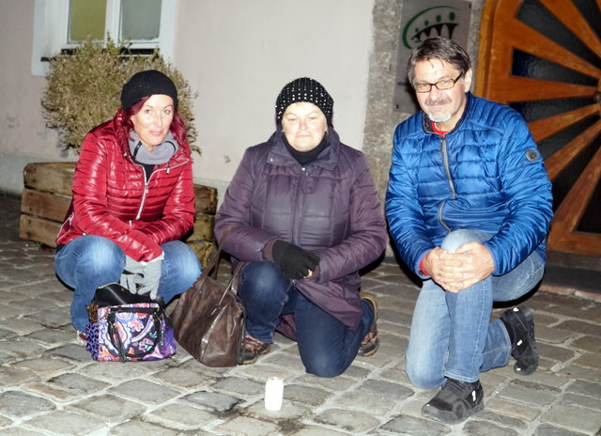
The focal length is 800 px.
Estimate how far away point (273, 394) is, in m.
3.672
